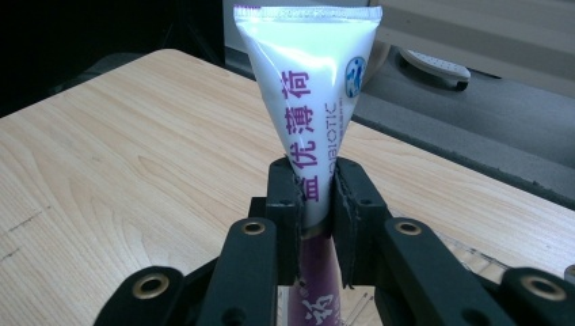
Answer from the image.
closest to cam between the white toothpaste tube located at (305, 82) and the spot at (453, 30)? The white toothpaste tube located at (305, 82)
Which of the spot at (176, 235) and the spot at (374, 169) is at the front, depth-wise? The spot at (176, 235)
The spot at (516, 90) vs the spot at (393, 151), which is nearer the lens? The spot at (393, 151)
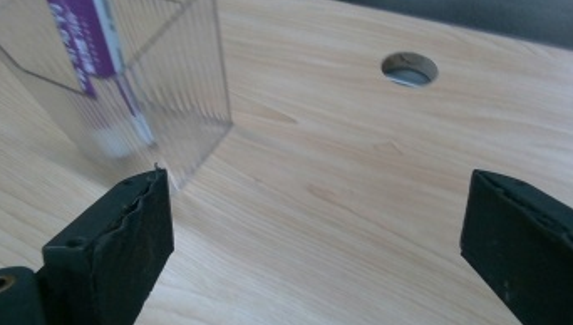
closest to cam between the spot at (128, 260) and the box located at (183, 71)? The spot at (128, 260)
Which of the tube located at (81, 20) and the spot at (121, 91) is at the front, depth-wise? The spot at (121, 91)
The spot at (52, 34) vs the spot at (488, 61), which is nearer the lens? The spot at (52, 34)
